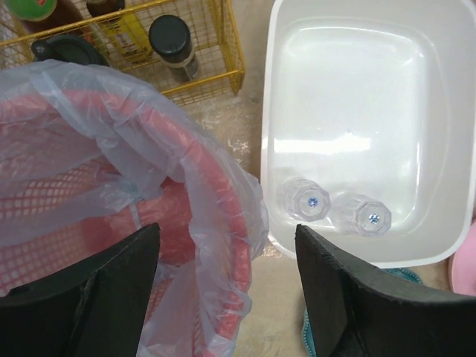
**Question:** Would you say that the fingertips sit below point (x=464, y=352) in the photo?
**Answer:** No.

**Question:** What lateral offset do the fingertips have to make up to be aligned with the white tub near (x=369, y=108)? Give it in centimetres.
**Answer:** Right 20.1 cm.

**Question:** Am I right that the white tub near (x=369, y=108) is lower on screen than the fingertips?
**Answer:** No.

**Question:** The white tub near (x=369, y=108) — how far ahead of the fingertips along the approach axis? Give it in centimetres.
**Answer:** Roughly 29.0 cm.

